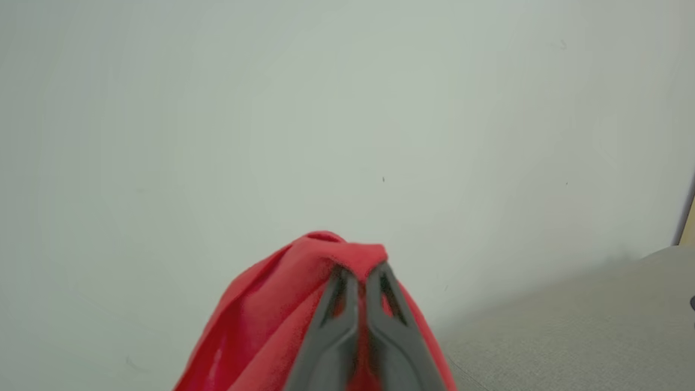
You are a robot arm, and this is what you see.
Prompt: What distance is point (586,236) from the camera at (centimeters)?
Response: 102.7 cm

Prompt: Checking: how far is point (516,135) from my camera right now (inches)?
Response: 30.7 in

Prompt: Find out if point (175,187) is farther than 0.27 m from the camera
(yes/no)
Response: yes

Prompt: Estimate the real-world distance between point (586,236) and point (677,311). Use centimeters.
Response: 40.6 cm

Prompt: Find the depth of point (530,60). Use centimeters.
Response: 74.8 cm

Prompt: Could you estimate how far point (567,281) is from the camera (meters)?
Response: 1.029 m

